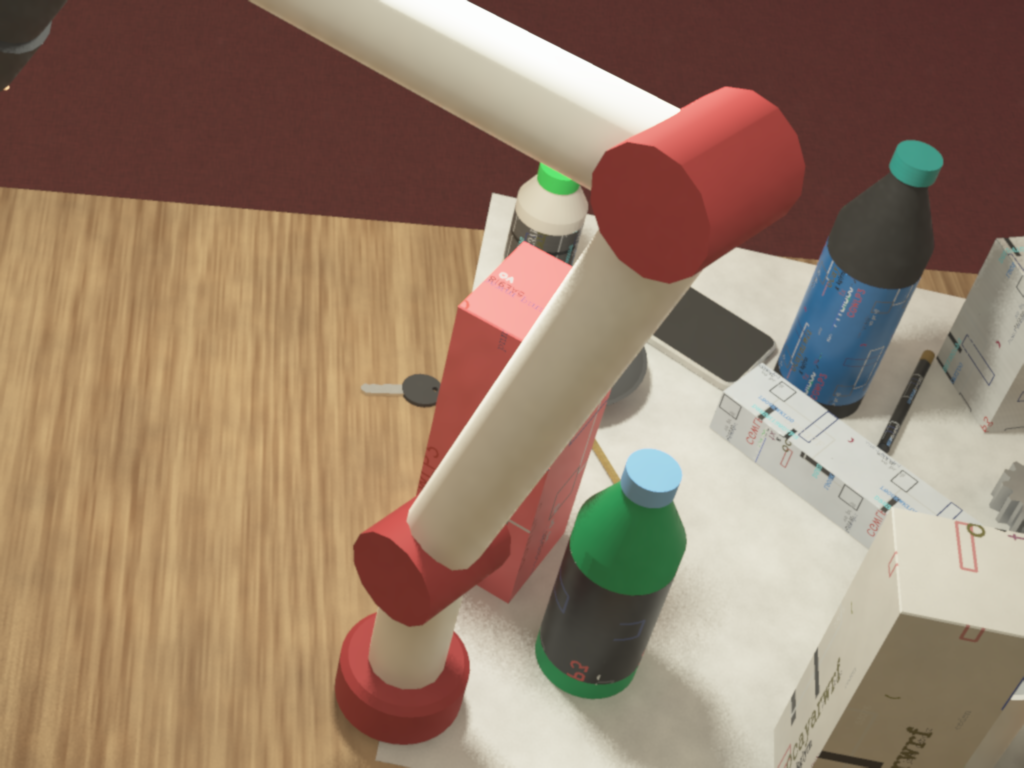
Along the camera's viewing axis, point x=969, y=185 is 113 inches out.
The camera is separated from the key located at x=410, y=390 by 44 inches.
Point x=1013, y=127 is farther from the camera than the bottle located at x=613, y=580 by 84 inches.
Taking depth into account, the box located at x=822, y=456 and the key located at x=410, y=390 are 11 inches apart.
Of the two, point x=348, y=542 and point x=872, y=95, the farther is point x=872, y=95.
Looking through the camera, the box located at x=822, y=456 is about 43 inches away.
